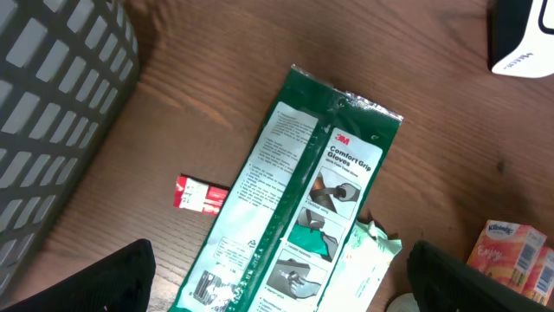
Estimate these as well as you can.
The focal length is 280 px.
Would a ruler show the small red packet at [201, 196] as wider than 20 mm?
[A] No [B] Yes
[B]
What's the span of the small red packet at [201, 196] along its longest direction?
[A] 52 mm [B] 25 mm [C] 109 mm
[A]
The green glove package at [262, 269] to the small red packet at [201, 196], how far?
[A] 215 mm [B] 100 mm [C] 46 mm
[B]
